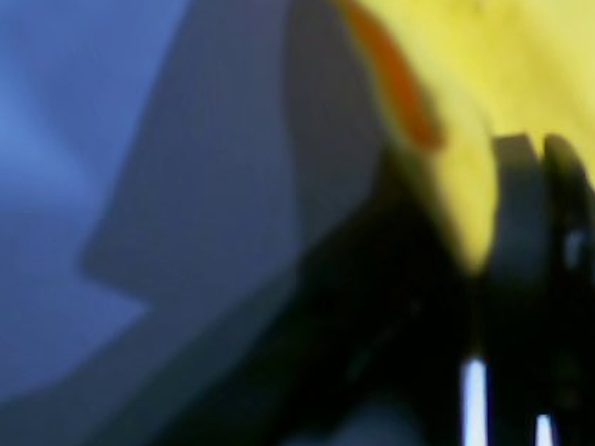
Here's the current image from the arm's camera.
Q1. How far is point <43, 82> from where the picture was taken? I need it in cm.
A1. The distance from the camera to point <43, 82> is 10.8 centimetres.

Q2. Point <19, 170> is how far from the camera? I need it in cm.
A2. The z-distance from the camera to point <19, 170> is 10.6 centimetres.

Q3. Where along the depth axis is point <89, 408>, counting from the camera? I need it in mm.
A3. Looking through the camera, point <89, 408> is about 109 millimetres away.

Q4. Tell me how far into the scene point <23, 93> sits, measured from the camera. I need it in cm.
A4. The distance between the lens and point <23, 93> is 10.7 centimetres.

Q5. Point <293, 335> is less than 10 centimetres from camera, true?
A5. Yes

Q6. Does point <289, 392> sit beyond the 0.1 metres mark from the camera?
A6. No

